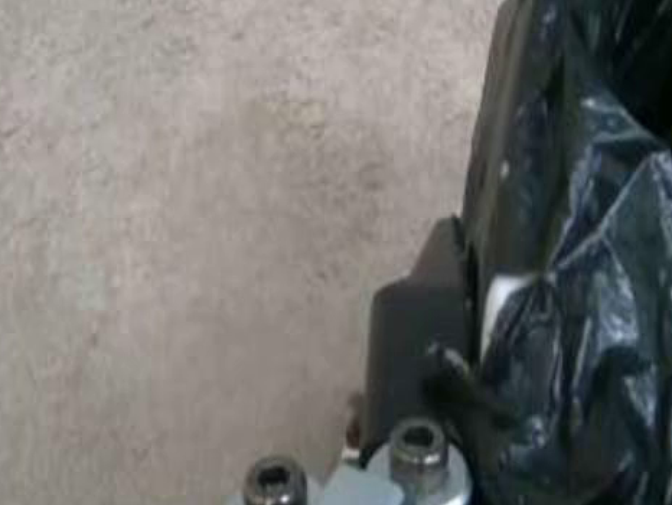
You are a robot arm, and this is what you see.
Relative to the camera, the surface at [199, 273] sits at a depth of 14.0in.
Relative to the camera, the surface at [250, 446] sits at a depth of 13.1in.
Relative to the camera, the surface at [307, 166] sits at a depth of 14.8in.
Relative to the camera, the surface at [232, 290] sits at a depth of 13.9in.
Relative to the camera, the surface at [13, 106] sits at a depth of 14.7in.
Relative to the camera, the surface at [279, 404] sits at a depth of 13.4in.
